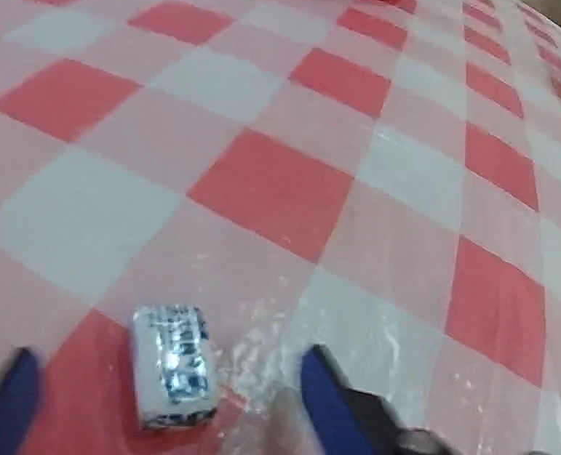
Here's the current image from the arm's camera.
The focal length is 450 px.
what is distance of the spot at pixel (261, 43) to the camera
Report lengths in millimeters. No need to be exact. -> 263
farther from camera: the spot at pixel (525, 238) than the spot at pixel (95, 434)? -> yes
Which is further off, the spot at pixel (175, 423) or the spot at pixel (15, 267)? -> spot at pixel (15, 267)
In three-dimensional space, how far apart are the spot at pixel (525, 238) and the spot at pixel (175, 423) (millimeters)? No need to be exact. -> 192
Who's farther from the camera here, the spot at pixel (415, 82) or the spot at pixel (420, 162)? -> spot at pixel (415, 82)
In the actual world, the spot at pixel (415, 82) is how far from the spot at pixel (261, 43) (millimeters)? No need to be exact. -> 105
